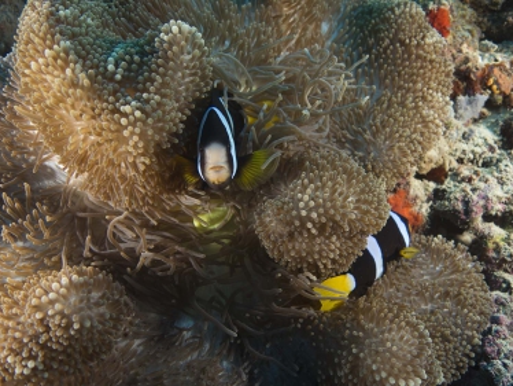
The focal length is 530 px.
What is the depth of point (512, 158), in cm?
53.7
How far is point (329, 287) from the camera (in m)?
0.376
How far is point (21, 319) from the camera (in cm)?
29.8
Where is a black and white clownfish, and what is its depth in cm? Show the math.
Pixel: (371, 261)
Opposite edges: (321, 309), (408, 225)
Size in the image = sqrt((408 - 321)^2 + (309 - 225)^2) = 121 px
Real size ≈ 9.3 cm
Distance from the camera = focal length * real size / size in the image = 530 * 9.3 / 121 = 40.7 cm
